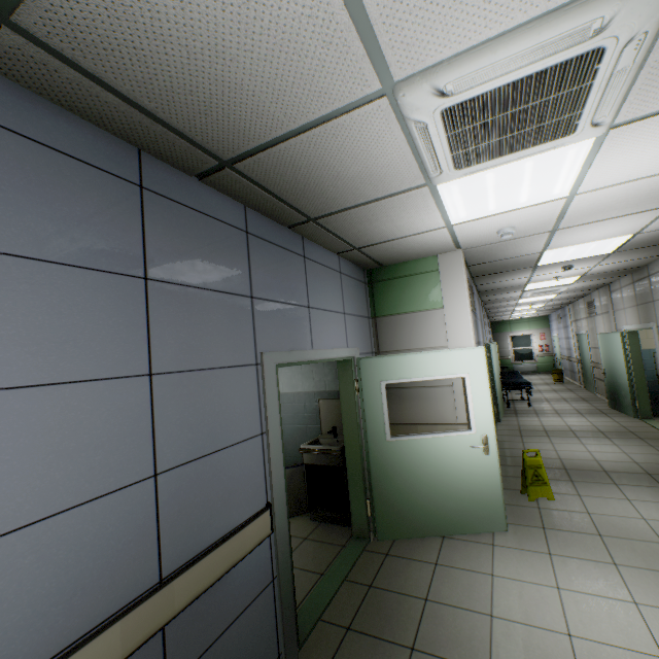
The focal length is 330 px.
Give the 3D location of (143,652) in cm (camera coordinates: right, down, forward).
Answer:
(-82, 143, 146)

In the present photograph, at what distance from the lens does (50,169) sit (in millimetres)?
1362

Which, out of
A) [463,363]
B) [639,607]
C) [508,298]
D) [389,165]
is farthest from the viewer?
[508,298]

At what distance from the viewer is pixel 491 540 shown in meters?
3.54

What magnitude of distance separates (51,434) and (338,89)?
1845 millimetres

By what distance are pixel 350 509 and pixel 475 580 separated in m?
1.38

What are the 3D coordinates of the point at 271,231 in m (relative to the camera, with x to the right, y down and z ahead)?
(-0.48, -0.81, 2.72)

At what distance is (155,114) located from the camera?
151 centimetres

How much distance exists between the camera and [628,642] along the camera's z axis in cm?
224

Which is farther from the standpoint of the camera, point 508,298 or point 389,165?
point 508,298

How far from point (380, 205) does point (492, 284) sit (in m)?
5.19

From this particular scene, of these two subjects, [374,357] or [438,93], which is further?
[374,357]

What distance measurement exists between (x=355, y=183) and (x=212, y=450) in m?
1.96

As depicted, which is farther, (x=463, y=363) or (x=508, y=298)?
(x=508, y=298)

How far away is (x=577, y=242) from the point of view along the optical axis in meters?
4.29

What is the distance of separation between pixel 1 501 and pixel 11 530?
0.11 m

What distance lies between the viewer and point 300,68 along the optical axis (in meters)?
1.34

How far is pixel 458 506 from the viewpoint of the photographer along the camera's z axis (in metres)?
3.66

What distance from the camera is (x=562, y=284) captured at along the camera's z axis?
7805 millimetres

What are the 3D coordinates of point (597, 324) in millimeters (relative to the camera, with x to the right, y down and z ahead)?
(8039, -139, 9875)

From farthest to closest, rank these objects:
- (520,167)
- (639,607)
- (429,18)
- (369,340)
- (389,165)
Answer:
(369,340) → (639,607) → (520,167) → (389,165) → (429,18)

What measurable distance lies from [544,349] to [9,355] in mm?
22248

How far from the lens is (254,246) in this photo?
98.7 inches
